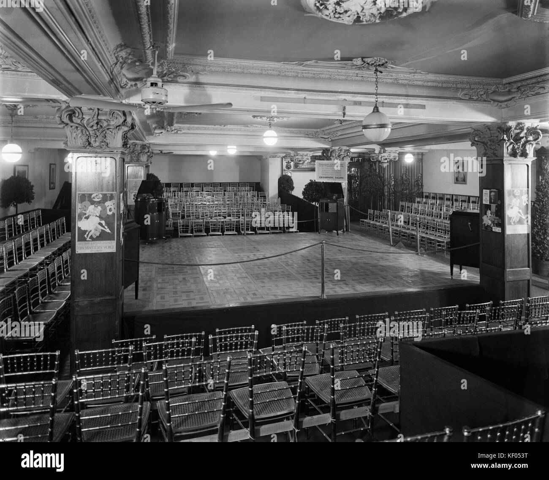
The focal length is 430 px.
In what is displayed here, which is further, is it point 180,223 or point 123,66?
point 180,223

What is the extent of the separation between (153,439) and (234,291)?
3553 mm

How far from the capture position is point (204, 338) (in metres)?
5.96

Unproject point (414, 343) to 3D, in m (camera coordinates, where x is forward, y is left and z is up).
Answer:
(3.58, -1.16, -0.86)

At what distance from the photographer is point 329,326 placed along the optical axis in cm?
679

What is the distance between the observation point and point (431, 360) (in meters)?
3.21

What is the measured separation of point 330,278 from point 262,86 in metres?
3.81

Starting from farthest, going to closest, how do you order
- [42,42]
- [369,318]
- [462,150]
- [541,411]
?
[462,150] > [369,318] > [42,42] > [541,411]

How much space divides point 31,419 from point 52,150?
13.1 meters

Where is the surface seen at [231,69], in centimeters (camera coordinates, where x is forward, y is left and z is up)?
(560, 56, 222)

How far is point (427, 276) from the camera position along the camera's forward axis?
836cm

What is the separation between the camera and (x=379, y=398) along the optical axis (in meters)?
4.31

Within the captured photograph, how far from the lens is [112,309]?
5758 mm

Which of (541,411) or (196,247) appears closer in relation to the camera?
(541,411)

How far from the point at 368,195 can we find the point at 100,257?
51.1 ft

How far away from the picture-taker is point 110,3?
139 inches

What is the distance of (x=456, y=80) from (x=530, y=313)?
11.5 ft

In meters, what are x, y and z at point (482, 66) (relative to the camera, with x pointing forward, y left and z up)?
(5.81, -2.80, 2.34)

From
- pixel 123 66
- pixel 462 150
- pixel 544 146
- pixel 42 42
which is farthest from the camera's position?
pixel 462 150

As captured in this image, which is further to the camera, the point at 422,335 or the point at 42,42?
the point at 422,335

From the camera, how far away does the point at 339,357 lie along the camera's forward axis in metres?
4.44

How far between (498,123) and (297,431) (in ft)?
20.4

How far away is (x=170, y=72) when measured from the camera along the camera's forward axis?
5.41 meters
